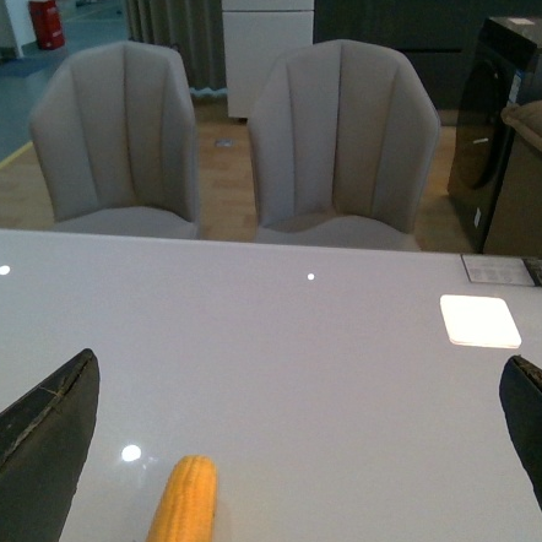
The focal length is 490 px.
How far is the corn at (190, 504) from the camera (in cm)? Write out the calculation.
Physical size ≈ 4.3 cm
Endpoints: (161, 501), (215, 507)
Size in the image = √((215 − 161)² + (507 − 501)²) = 54 px
Depth = focal length × physical size / size in the image = 490 × 4.3 / 54 = 39.0 cm
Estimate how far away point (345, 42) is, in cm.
115.0
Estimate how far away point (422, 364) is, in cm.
58.9
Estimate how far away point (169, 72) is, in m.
1.174
